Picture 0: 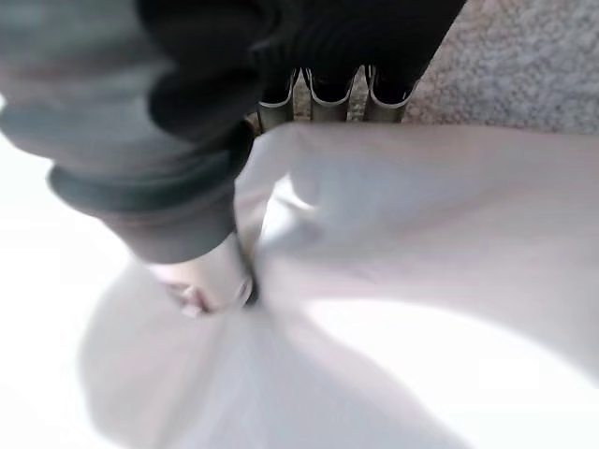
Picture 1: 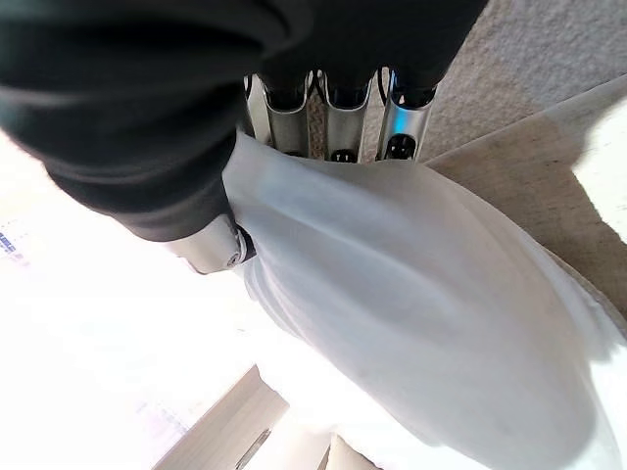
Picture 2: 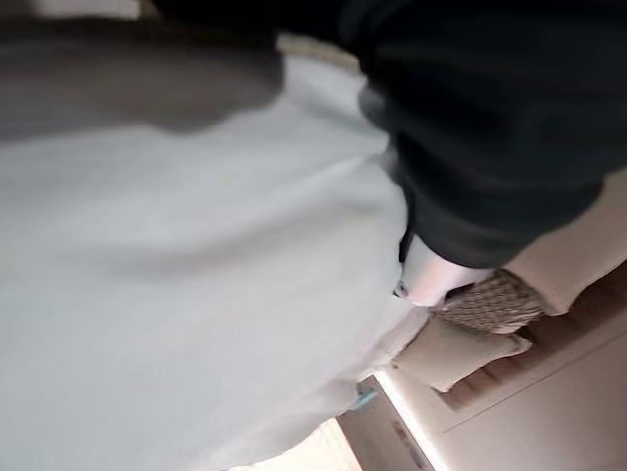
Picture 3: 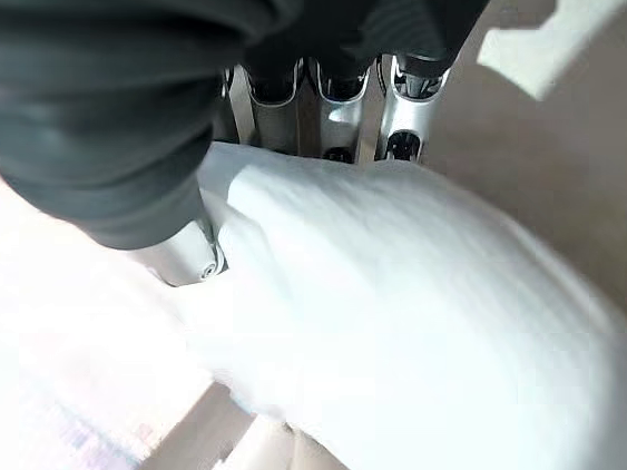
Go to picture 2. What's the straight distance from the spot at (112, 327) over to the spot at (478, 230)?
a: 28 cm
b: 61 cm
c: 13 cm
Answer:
c
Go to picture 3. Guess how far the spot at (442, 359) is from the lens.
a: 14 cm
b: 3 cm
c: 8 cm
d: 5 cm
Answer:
c
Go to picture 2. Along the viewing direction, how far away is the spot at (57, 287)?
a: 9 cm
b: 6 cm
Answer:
a
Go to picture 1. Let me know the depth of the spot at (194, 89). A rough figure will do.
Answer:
5 cm
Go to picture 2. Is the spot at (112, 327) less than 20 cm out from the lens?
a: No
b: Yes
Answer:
b
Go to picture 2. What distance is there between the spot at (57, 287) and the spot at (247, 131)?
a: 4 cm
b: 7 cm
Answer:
b
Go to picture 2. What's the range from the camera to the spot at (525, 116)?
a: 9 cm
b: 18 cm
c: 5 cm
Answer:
a
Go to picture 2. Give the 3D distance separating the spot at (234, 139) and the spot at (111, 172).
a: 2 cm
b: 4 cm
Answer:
b
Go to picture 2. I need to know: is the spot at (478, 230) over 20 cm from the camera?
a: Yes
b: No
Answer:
b
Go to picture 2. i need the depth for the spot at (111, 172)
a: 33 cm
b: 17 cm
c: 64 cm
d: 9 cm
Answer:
d
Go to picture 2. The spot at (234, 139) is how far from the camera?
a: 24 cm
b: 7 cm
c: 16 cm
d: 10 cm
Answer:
d
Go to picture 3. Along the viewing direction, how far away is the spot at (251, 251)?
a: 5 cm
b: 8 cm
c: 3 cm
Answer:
b
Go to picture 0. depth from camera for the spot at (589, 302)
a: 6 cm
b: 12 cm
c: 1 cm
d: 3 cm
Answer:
b
